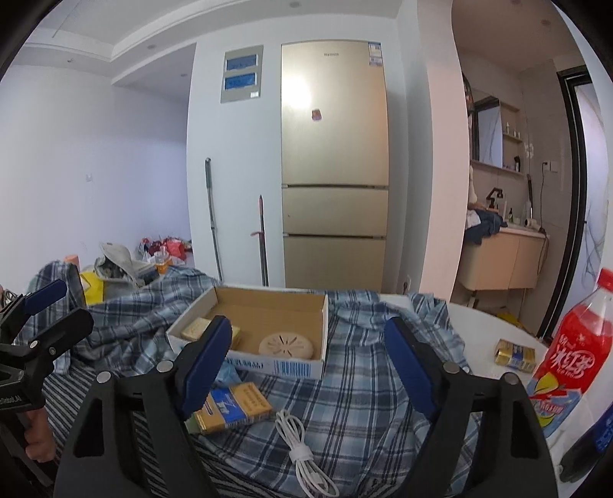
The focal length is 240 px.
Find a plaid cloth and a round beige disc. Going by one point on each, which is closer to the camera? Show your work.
Plaid cloth: at (364, 438), depth: about 19.9 cm
Round beige disc: at (286, 344), depth: about 34.5 cm
Comparison: 19.9 < 34.5
Closer to the camera: plaid cloth
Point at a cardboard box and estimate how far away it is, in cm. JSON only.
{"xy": [260, 312], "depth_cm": 46.2}
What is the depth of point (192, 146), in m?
1.622
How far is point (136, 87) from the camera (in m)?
1.858
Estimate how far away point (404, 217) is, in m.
1.594
